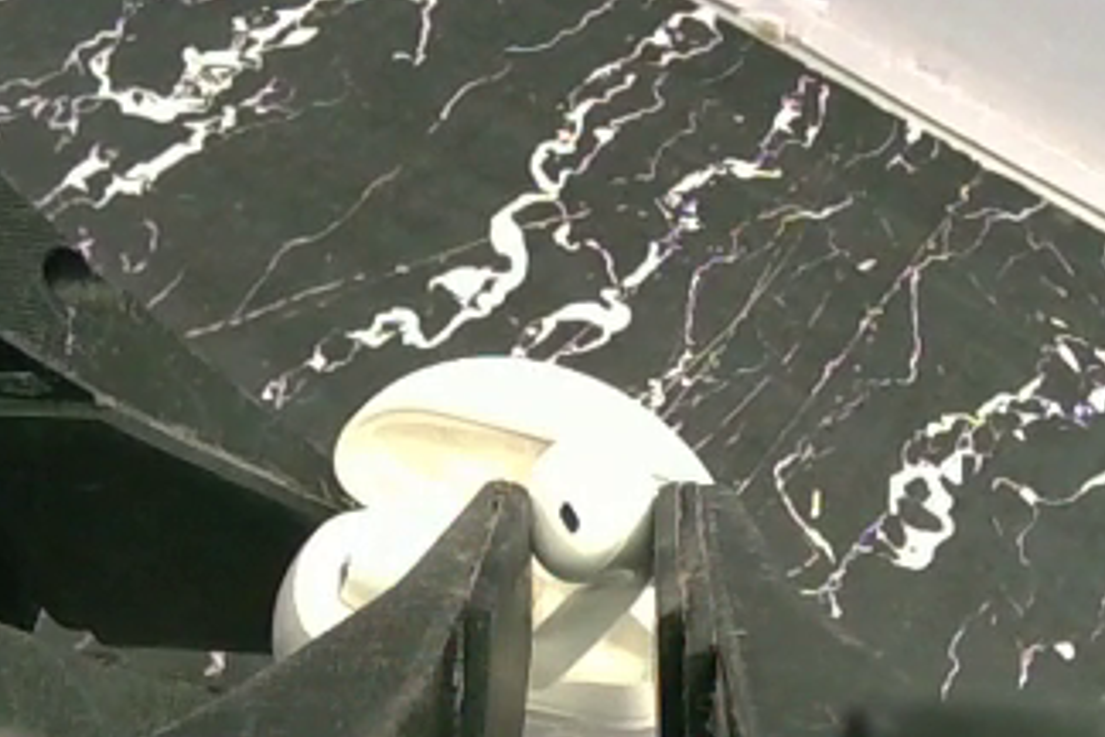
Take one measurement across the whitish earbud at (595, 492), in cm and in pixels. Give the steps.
Physical size ≈ 1.5 cm
Endpoints: (595, 445), (595, 578)
Apparent size = 578 − 445 = 133 px
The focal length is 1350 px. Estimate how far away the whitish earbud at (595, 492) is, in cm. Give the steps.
Distance from the camera = focal length × physical size ÷ apparent size = 1350 × 1.5 ÷ 133 = 15.2 cm
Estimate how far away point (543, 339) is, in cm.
45.9
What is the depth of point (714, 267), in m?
0.50
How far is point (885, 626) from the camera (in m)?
0.42
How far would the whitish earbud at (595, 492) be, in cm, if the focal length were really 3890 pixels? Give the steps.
Distance from the camera = focal length × physical size ÷ apparent size = 3890 × 1.5 ÷ 133 = 43.9 cm
